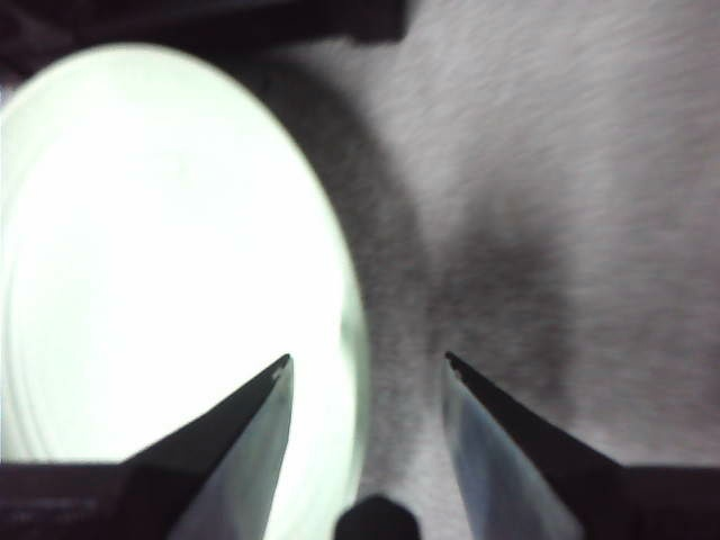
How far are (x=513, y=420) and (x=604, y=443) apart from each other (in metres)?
0.04

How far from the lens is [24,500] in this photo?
2.09 inches

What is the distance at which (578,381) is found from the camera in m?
0.12

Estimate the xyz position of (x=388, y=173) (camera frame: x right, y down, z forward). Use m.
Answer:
(0.006, -0.028, 0.148)

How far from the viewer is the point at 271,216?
0.16 metres

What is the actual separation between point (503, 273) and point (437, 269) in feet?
0.06

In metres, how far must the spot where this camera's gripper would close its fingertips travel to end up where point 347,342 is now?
0.01

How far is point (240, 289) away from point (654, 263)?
119 millimetres

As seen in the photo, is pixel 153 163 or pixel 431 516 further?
pixel 153 163

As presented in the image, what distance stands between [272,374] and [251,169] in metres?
0.07

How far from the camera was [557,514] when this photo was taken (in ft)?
0.24

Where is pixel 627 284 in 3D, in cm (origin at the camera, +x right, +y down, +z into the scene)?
(6.1, 0.4, 12.1)

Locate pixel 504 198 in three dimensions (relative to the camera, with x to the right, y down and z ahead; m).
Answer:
(0.036, -0.019, 0.134)

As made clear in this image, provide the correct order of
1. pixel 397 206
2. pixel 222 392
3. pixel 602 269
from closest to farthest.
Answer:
pixel 602 269, pixel 397 206, pixel 222 392

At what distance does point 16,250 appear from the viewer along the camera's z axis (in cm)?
21.2

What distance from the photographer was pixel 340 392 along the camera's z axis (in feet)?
0.49

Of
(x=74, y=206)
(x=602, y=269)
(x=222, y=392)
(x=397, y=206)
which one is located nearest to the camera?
(x=602, y=269)

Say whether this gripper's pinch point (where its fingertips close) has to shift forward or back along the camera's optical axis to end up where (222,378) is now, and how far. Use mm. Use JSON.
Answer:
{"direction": "forward", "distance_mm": 36}

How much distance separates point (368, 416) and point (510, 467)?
0.218 ft

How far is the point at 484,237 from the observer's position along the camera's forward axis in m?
0.14

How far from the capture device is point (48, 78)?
178 millimetres

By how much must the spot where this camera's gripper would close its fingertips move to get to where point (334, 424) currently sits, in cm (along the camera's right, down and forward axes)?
(-1.0, 2.0, 1.5)

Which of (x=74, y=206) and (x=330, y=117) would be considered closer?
(x=330, y=117)

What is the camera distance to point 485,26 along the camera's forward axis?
0.451 ft

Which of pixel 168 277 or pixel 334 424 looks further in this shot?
pixel 168 277

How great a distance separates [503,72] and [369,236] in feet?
0.19

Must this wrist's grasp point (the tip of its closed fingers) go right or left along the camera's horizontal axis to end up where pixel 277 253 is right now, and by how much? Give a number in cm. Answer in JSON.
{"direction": "left", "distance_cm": 2.9}
